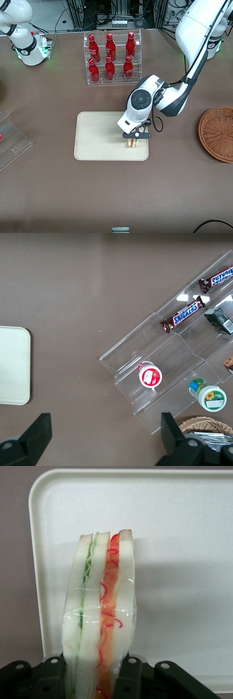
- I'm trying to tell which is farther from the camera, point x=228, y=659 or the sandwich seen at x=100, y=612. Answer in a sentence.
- Of point x=228, y=659 and the sandwich seen at x=100, y=612, the more distant from the viewpoint is point x=228, y=659.
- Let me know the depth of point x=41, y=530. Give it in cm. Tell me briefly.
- Point x=41, y=530 is at a depth of 20 cm.
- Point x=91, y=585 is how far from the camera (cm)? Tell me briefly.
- The depth of point x=91, y=585 is 14 cm.
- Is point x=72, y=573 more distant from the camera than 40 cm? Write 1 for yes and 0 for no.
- 0
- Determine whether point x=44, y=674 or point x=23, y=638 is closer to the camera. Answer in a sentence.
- Of point x=44, y=674 and point x=23, y=638, the one in front from the camera's view is point x=44, y=674.
